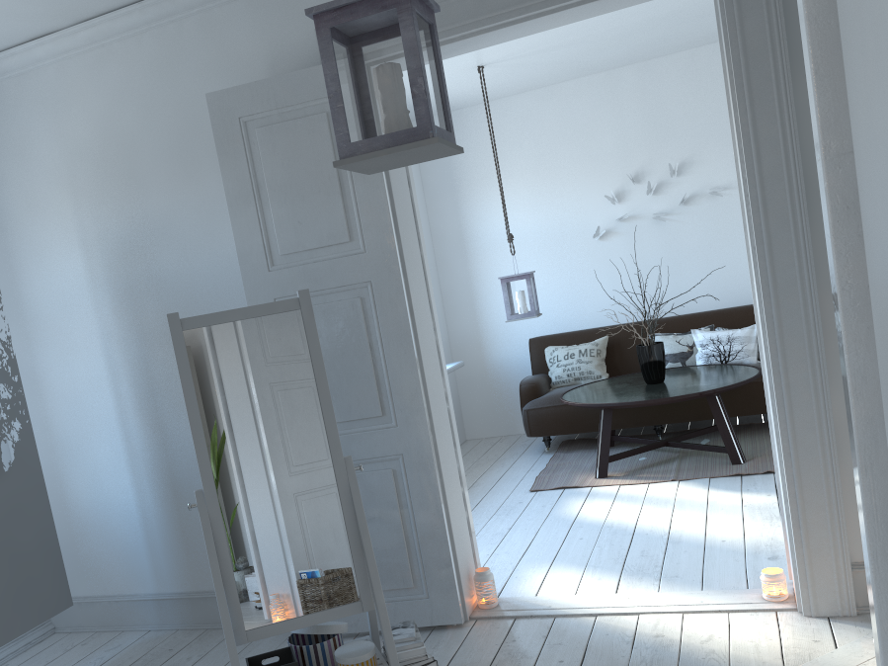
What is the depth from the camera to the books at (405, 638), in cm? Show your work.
Opposite edges: (403, 622), (412, 649)
Actual size parallel to the image plane ≈ 10.1 cm
Size in the image = √((412 − 403)² + (649 − 622)²) = 28 px
Focal length ≈ 880 px
Depth = focal length × actual size ÷ size in the image = 880 × 10.1 ÷ 28 = 317.4 cm
